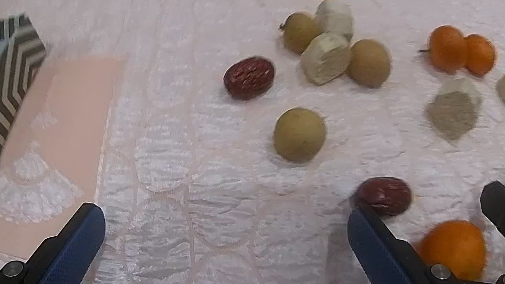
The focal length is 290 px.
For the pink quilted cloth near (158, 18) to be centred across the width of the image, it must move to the right.
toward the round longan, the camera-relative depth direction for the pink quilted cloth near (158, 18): closer
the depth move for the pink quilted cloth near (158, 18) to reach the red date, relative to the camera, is closer
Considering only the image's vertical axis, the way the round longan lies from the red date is up.
